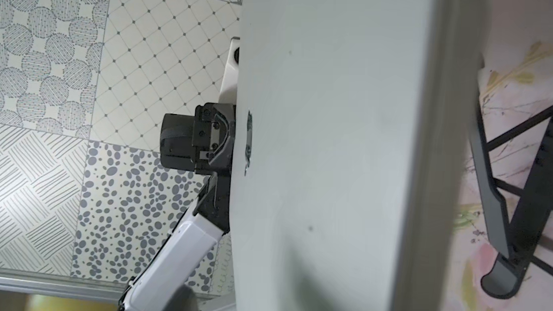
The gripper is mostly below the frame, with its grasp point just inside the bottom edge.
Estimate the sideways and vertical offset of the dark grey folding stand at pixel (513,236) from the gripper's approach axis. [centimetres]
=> Right: 25.4 centimetres, down: 17.1 centimetres.
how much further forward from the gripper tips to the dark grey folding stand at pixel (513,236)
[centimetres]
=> Approximately 19.4 centimetres.
